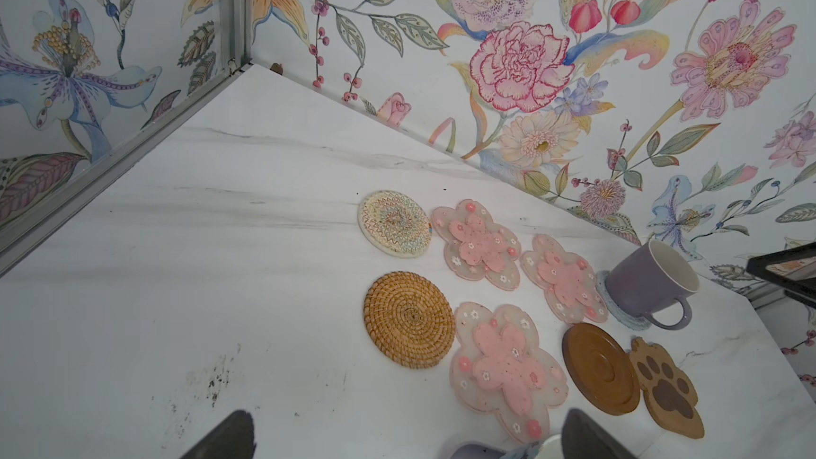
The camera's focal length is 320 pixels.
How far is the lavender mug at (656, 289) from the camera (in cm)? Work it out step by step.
Actual size ≈ 11.7 cm
Edges: (631, 315), (686, 261)
Apparent size = √((686 - 631)² + (315 - 261)²) = 77 px
Depth = focal length × actual size / apparent size = 320 × 11.7 / 77 = 48.6 cm
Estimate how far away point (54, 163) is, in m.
0.328
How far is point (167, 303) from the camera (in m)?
0.273
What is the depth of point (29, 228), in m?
0.297
